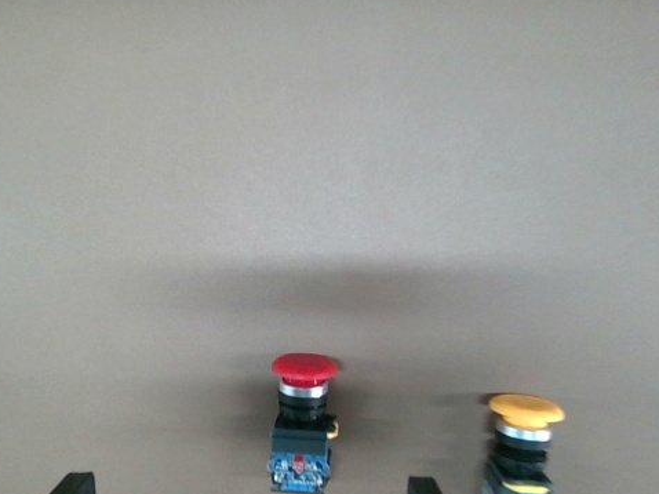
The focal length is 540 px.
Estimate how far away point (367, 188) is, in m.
0.321
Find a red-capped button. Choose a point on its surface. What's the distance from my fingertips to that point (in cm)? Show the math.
Where the fingertips would meet: at (256, 490), depth: about 16.4 cm
Red-capped button: at (305, 370), depth: about 30.4 cm
Ahead = object depth - fingertip depth = 30.4 - 16.4 = 14.0 cm
Right of the fingertips: about 1.9 cm
Down from the fingertips: about -1.8 cm
Straight-line distance = sqrt(ahead^2 + right^2 + down^2) = sqrt(14.0^2 + 1.9^2 + (-1.8)^2) = 14.2 cm
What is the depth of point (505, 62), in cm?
30.7
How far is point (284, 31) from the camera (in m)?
0.318
